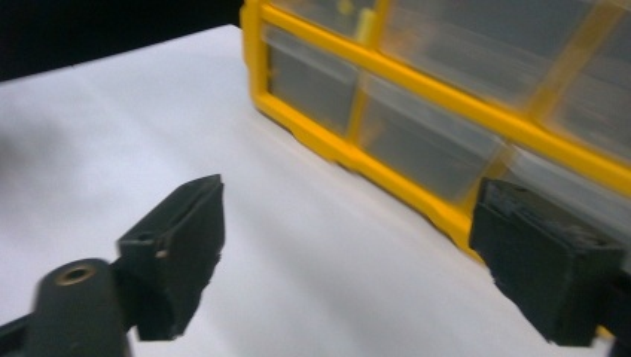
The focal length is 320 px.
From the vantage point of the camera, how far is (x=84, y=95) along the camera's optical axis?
375 millimetres

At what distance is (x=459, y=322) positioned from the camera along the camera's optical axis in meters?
0.23

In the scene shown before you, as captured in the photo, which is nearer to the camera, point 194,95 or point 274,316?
point 274,316

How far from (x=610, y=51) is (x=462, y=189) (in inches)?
4.86

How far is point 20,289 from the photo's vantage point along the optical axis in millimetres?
219

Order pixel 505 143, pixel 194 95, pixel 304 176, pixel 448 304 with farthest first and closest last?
pixel 194 95
pixel 304 176
pixel 448 304
pixel 505 143

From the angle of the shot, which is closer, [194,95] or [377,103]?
[377,103]

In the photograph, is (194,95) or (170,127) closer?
(170,127)

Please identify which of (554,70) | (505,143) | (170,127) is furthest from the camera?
(170,127)

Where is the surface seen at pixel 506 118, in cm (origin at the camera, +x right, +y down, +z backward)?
(12.2, -3.8, -20.5)

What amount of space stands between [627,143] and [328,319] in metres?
0.20

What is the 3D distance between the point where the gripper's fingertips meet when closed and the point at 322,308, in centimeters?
14.6

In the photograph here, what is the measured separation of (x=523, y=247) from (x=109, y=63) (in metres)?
0.51

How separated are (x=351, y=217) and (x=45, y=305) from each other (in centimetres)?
24.8

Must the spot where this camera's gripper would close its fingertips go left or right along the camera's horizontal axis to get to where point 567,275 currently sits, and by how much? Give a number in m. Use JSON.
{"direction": "right", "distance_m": 0.041}

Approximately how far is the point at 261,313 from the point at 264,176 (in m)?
0.13

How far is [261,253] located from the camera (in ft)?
0.84

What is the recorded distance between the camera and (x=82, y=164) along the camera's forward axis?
30.2 cm

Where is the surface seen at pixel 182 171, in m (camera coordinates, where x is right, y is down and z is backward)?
(-0.126, -0.006, -0.308)

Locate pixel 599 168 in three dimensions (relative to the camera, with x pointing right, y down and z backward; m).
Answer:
(0.162, -0.005, -0.183)

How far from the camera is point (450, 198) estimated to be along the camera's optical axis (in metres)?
0.27

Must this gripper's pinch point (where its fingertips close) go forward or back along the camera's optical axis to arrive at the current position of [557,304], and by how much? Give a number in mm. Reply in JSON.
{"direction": "back", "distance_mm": 47}

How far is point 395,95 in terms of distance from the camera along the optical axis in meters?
0.25

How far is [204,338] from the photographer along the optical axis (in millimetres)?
209

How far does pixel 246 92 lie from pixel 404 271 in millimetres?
287

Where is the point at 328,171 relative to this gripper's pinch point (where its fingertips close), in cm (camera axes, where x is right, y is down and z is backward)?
(0.4, -1.3, -21.4)

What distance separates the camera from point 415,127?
257 mm
